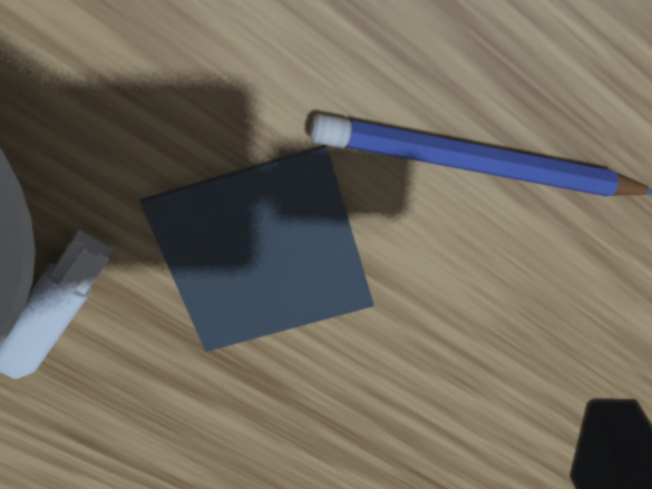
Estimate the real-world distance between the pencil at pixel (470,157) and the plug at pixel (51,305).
5.1 in
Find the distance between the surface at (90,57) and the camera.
8.2 in
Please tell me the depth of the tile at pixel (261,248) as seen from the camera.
9.3 in
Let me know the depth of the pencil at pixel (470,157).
8.8 in
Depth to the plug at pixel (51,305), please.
9.1 in
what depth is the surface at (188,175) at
8.9 in
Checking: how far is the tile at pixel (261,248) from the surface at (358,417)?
3.0 in
